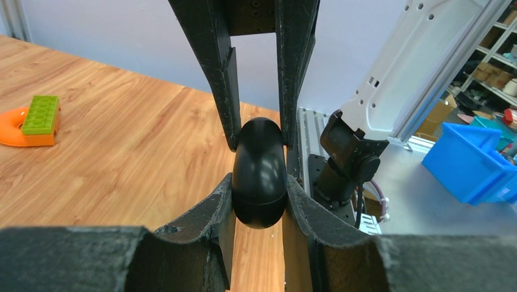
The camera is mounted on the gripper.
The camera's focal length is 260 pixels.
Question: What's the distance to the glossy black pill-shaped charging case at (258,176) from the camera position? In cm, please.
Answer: The depth is 10.7 cm.

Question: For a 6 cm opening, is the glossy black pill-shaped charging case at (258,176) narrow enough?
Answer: Yep

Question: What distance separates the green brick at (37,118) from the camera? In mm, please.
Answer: 382 mm or so.

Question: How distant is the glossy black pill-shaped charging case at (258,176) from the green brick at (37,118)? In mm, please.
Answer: The distance is about 433 mm.

